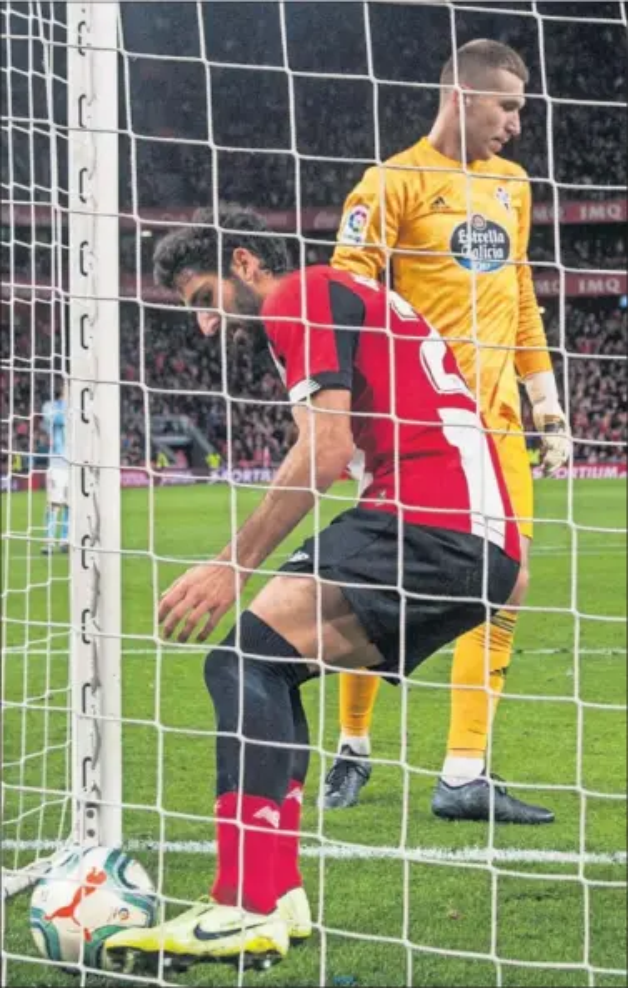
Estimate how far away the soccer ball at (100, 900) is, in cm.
297.1
